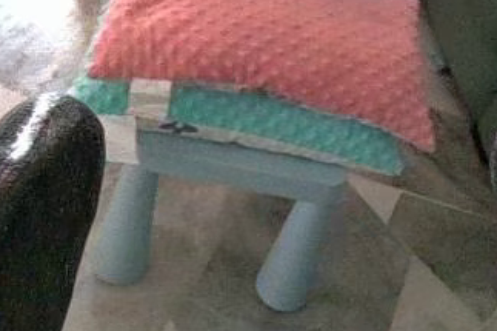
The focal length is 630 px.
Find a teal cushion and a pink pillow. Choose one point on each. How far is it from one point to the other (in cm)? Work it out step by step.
Teal cushion: pixel (248, 119), depth: about 78.8 cm
Pink pillow: pixel (326, 46), depth: about 76.5 cm
Offset in the image plane: about 13.1 cm
Depth offset = 78.8 - 76.5 = 2.3 cm
Distance = sqrt(offset in the image plane^2 + depth offset^2) = sqrt(13.1^2 + 2.3^2) = 13.3 cm
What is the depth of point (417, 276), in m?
1.111
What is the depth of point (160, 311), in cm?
94.1
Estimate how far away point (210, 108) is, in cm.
78.5
